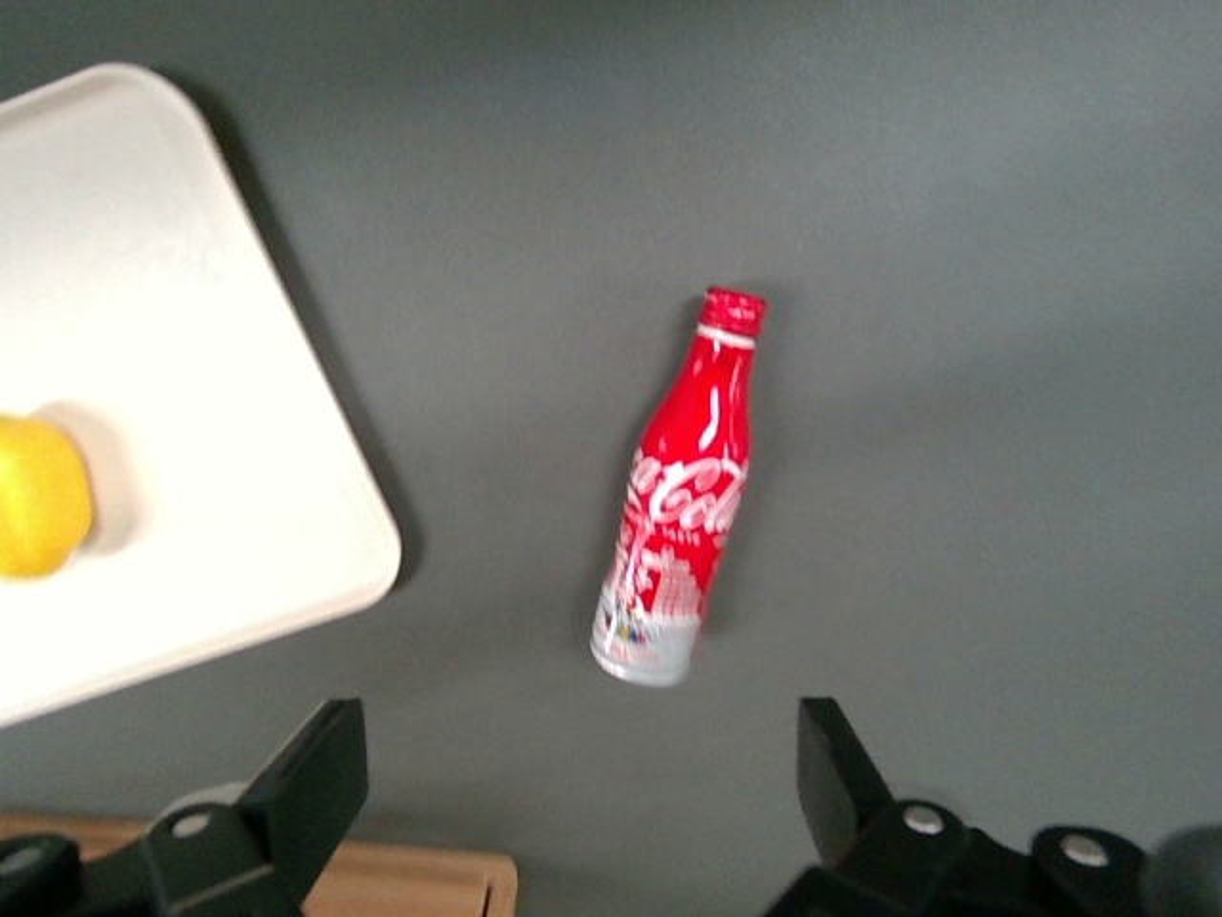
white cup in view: No.
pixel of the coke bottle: [682, 488]
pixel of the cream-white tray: [174, 327]
